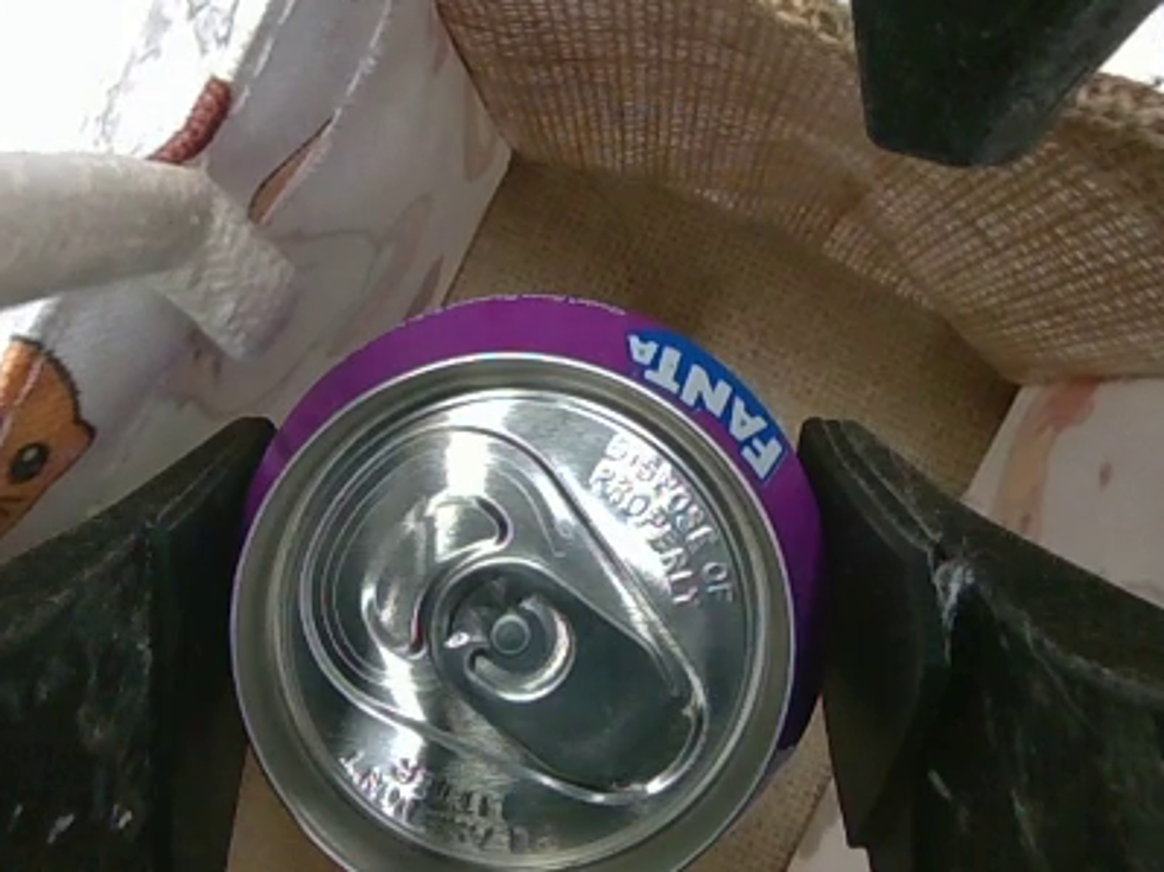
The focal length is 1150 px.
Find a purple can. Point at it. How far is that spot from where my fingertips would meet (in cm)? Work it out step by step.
Where the fingertips would meet: at (542, 441), depth: about 14.9 cm
Purple can: at (526, 593), depth: about 10.8 cm
Forward = object depth - fingertip depth = 10.8 - 14.9 = -4.1 cm
Right of the fingertips: about 0.0 cm
Down from the fingertips: about 0.9 cm
Straight-line distance = sqrt(forward^2 + right^2 + down^2) = sqrt((-4.1)^2 + 0.0^2 + 0.9^2) = 4.2 cm
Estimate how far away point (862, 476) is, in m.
0.120
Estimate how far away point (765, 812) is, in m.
0.231
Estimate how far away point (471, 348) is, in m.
0.111
